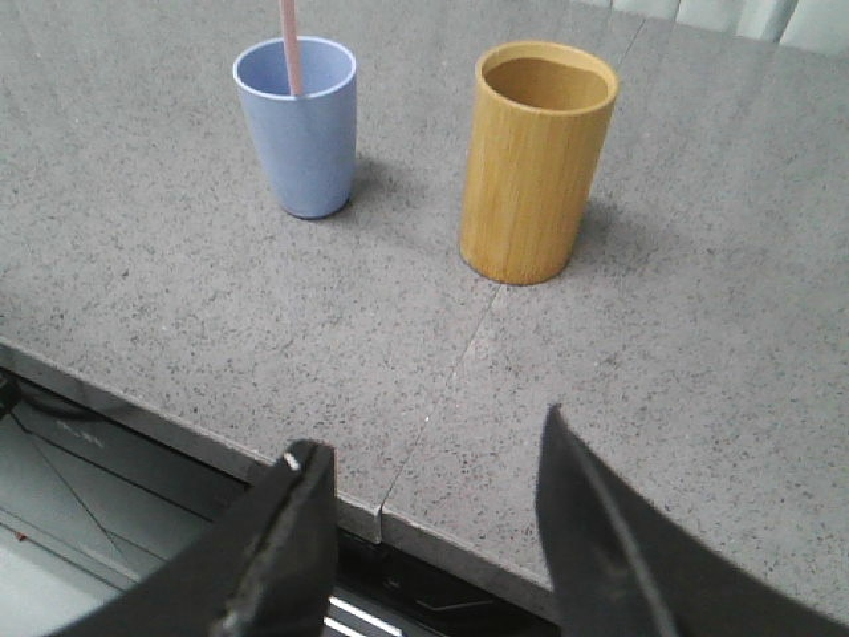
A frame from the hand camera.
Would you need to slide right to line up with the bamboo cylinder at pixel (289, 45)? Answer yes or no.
no
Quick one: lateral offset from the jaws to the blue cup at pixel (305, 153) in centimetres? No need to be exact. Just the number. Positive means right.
-8
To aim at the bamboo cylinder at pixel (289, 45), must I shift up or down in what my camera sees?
up
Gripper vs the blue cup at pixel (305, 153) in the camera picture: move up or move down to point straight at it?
up
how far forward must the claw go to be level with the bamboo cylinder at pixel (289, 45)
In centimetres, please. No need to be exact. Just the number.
31
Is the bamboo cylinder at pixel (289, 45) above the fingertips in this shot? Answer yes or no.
yes
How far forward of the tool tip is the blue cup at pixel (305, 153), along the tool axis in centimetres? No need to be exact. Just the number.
34
